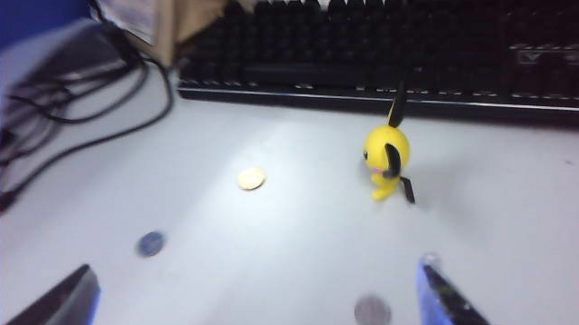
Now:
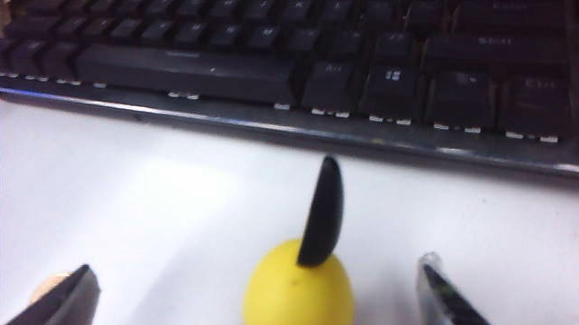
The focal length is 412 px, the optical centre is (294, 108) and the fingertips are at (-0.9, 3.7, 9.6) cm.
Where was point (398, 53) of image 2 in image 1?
[420, 59]
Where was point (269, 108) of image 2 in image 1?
[353, 90]
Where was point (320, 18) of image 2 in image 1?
[377, 46]
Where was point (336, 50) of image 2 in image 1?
[387, 59]
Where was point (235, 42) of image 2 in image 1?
[333, 58]
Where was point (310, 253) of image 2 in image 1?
[394, 120]
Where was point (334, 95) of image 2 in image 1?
[389, 79]
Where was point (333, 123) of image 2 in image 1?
[388, 95]
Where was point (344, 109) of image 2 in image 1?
[393, 88]
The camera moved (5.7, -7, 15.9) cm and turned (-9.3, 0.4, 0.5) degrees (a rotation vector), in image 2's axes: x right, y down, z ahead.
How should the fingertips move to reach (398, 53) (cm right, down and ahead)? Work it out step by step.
Match in image 1: (420, 59)
Lens distortion: small
Without the rotation = (420, 59) rotated by (9.3, -0.4, -0.5) degrees = (420, -12)
Disparity in y = -12 − 53 = -65 px
Pixels from centre = -12 − 108 = -120 px
Depth = (focal length × move down − pixels from centre × move ahead) / disparity = (412 × (-7) − (-120) × 15.9) / (-65) = (-2884 − (-1908)) / (-65) = -976 / (-65) = 15.0 cm
Right of the camera = (x − centre x) × depth / focal length = (398 − 294) × 15.0 / 412 = 3.8 cm
Down from the camera = (y − centre y) × depth / focal length = (53 − 108) × 15.0 / 412 = -2.0 cm
Offset = (right, down, depth) − fingertips = (3.8, -2.0, 15.0) − (-0.9, 3.7, 9.6) = (4.7, -5.7, 5.4) cm
Between the fingers? no
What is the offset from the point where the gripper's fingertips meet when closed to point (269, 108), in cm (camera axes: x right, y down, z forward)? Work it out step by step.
Match in image 1: (353, 90)
Lens distortion: small
Without the rotation = (353, 90) rotated by (9.3, -0.4, -0.5) degrees = (351, 21)
Disparity in y = 21 − 108 = -87 px
Pixels from centre = 21 − 108 = -87 px
Depth = (focal length × move down − pixels from centre × move ahead) / disparity = (412 × (-7) − (-87) × 15.9) / (-87) = (-2884 − (-1383.3)) / (-87) = -1500.7 / (-87) = 17.2 cm
Right of the camera = (x − centre x) × depth / focal length = (269 − 294) × 17.2 / 412 = -1.0 cm
Down from the camera = (y − centre y) × depth / focal length = (108 − 108) × 17.2 / 412 = 0.0 cm
Offset = (right, down, depth) − fingertips = (-1.0, 0.0, 17.2) − (-0.9, 3.7, 9.6) = (-0.1, -3.7, 7.6) cm
Between the fingers? no
